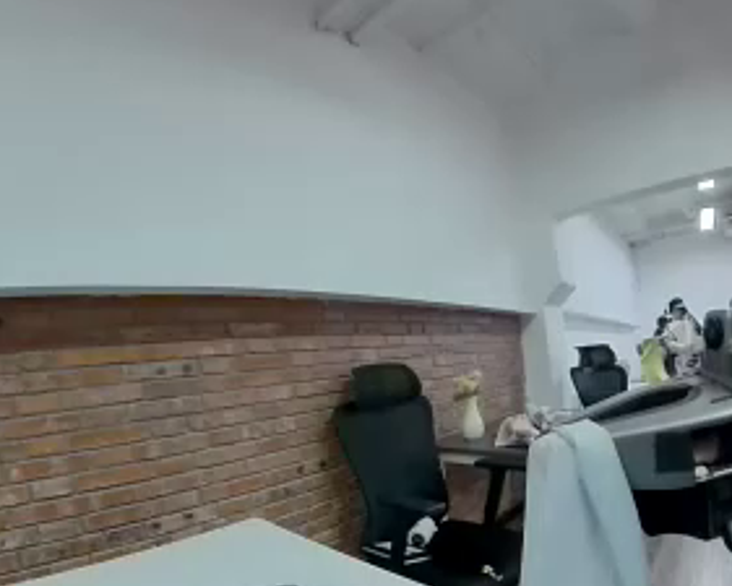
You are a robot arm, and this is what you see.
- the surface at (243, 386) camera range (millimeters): 1254
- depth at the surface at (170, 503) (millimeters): 959
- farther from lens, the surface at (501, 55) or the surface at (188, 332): surface at (501, 55)
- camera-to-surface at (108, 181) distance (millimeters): 972
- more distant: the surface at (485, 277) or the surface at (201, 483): surface at (485, 277)
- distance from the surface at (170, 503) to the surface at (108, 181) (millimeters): 974
